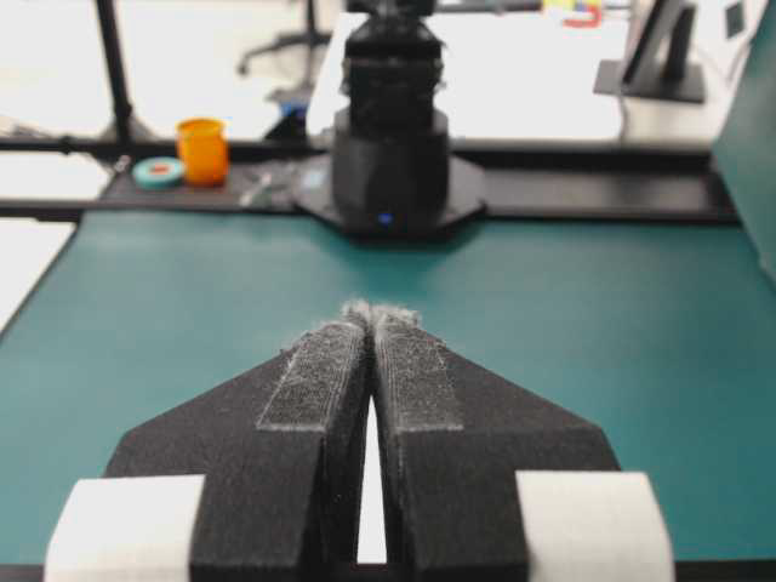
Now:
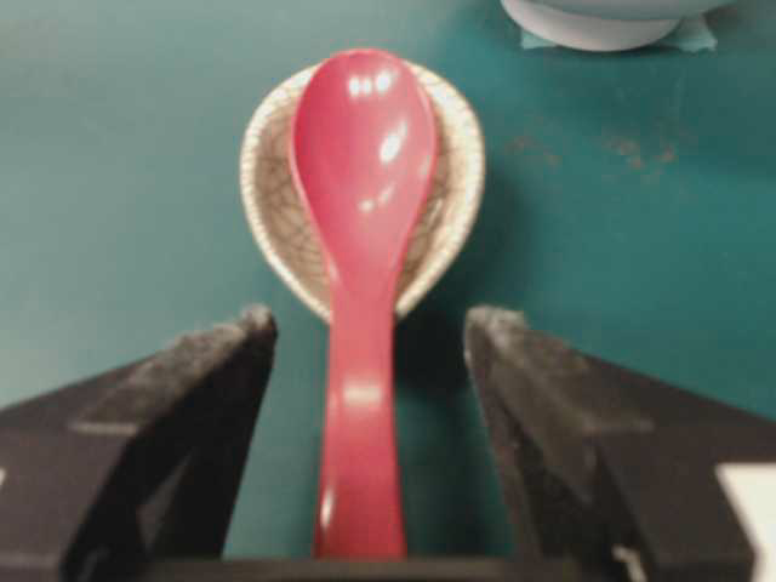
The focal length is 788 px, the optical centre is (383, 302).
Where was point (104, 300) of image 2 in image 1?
out of view
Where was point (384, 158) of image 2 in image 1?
out of view
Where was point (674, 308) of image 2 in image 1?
out of view
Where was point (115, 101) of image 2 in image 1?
out of view
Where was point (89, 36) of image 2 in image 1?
out of view
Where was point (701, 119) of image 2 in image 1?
out of view
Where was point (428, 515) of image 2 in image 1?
out of view
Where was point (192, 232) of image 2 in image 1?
out of view
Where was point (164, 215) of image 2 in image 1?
out of view
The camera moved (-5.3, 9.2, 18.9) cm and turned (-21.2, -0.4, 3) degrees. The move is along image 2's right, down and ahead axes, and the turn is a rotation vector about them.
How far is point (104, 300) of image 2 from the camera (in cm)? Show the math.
In image 1: out of view, so can't triangulate
Estimated depth ≈ 21.6 cm
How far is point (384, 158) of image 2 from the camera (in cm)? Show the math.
In image 1: out of view, so can't triangulate
Estimated depth ≈ 20.6 cm
